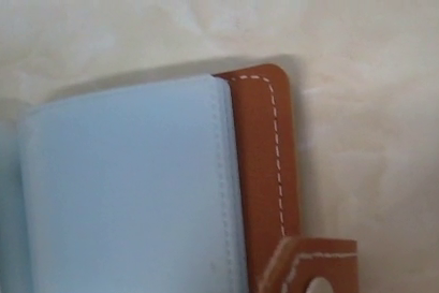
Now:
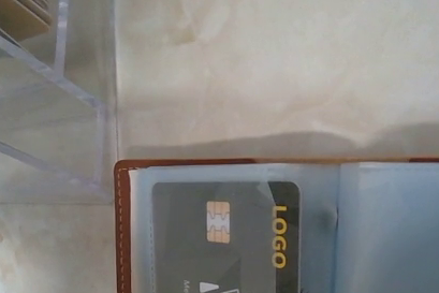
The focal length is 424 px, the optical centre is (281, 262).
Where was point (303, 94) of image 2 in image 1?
[9, 51]
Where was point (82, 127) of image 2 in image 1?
out of view
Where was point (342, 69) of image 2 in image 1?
[38, 27]
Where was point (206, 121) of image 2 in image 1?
out of view
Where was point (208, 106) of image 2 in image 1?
out of view
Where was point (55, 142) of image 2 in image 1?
out of view
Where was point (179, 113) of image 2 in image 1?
out of view
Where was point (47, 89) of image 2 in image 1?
out of view
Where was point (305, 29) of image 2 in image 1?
out of view
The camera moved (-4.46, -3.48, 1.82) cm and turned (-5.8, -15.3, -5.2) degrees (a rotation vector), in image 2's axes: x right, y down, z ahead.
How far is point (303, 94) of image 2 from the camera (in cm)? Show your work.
Same point in image 1: (9, 51)
Lens distortion: too large to triangulate
Estimated depth: about 11.2 cm
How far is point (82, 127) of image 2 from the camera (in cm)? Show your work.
Same point in image 1: out of view, so can't triangulate
Estimated depth: about 15.9 cm
